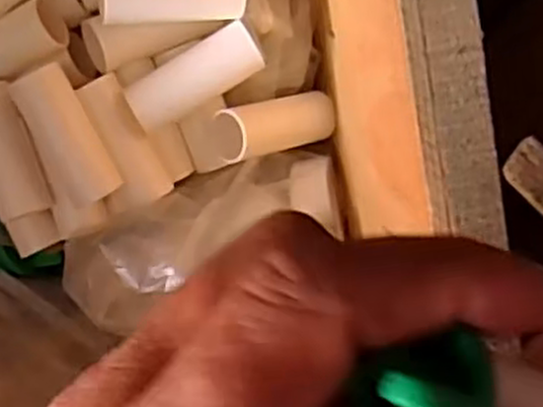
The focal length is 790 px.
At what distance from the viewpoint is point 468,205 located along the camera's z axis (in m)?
0.219

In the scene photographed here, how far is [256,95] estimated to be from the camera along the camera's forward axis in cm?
35.3

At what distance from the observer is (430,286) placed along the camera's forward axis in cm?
11.6

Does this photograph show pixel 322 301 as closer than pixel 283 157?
Yes

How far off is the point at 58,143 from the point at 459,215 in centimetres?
16.5

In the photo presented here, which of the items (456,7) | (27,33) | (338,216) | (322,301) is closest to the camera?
(322,301)

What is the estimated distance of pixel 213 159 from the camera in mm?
358

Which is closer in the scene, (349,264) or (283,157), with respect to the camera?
(349,264)

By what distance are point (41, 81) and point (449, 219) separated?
170 millimetres

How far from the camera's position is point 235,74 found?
1.048 feet

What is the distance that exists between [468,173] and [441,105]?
0.020 metres

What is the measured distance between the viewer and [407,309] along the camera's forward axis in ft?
0.374

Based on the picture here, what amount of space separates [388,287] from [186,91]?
219mm

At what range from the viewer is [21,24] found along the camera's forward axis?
0.311 m

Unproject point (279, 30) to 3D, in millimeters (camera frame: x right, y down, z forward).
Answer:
(3, -73, 337)

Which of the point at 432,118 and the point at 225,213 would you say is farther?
the point at 225,213

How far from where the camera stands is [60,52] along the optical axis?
1.046 ft

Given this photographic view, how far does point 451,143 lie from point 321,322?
120 millimetres

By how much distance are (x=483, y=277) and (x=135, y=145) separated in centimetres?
22.5

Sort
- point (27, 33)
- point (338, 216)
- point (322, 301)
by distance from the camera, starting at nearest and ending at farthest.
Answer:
point (322, 301) → point (27, 33) → point (338, 216)

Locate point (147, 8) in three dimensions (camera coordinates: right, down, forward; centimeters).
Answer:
(-4.8, -7.5, 30.1)

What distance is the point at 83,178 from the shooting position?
314 mm

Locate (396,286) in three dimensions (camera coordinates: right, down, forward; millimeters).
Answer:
(17, 12, 114)
